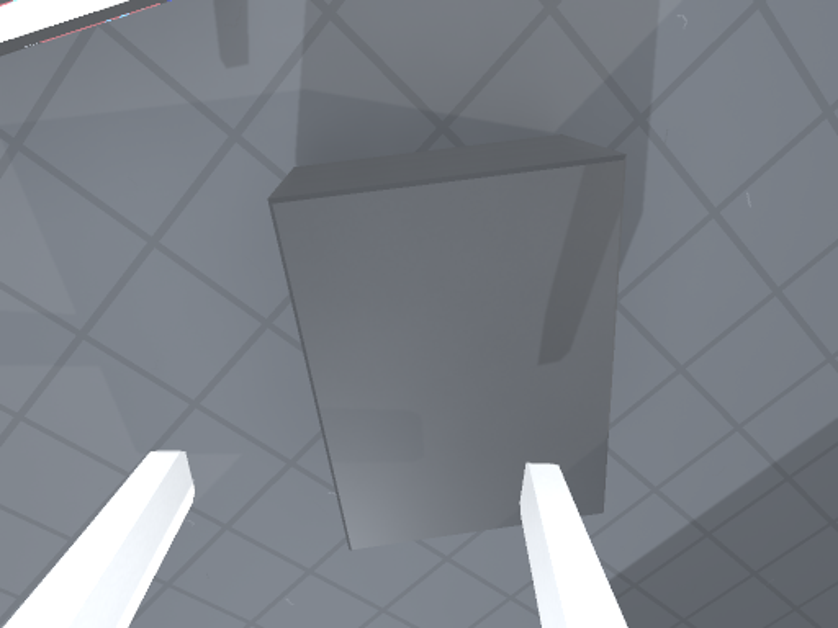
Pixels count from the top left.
### How far past the fingertips, in the pointing direction, is the box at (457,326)?
0.5 inches

### To point the jaws dead-on at the box, how much should they move horizontally and vertically in the gripper's frame?
0.8 inches to the right, 1.1 inches up

### In this wrist-cam shot, should you move up or down to point straight at the point at (563,193)?
up

### Distance from the end of the fingers to the point at (115,179), please.
3.4 inches

### Give the horizontal offset in the image from the fingertips to the point at (563,193).
1.5 inches to the right

